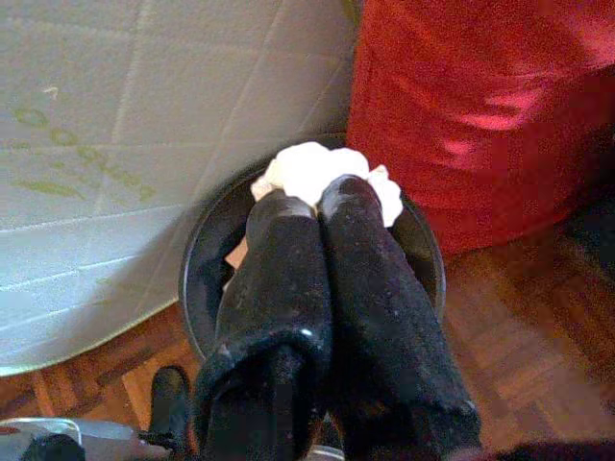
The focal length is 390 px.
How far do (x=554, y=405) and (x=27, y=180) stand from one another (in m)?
0.696

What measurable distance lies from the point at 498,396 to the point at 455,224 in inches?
10.95

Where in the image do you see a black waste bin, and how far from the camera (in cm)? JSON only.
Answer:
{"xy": [207, 255], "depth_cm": 45.9}

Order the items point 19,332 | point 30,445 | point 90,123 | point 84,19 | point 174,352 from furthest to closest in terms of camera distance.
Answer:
point 174,352 → point 19,332 → point 30,445 → point 90,123 → point 84,19

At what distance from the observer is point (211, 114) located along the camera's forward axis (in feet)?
1.155

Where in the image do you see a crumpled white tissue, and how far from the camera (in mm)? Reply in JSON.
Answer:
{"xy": [313, 168], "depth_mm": 94}

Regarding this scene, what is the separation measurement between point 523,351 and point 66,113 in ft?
2.111

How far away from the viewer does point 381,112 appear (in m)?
0.318

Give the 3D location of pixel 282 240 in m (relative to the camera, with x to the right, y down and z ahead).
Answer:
(-0.004, 0.003, 0.066)

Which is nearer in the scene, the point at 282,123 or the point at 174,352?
the point at 282,123

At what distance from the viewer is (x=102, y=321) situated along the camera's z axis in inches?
24.27

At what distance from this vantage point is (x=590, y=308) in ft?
1.903

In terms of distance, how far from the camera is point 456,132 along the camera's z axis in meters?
0.308

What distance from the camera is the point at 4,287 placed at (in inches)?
16.12

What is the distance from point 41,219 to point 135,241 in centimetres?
12.2

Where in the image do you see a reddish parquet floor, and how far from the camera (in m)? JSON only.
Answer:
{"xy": [538, 336], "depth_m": 0.584}

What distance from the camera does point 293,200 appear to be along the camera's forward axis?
85mm

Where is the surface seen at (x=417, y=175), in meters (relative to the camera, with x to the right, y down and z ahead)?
(0.109, -0.049, 0.383)

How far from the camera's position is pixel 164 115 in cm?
32.3
